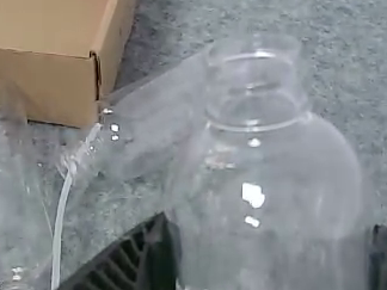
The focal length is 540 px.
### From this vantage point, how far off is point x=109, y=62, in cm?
I'd say 27 cm.

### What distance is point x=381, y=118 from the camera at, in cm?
Roughly 31 cm from the viewpoint.

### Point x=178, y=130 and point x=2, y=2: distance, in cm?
Around 14 cm.

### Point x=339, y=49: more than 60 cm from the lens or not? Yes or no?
No.

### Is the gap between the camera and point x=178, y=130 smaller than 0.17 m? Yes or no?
No.

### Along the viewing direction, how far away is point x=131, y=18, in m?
Around 0.33 m.

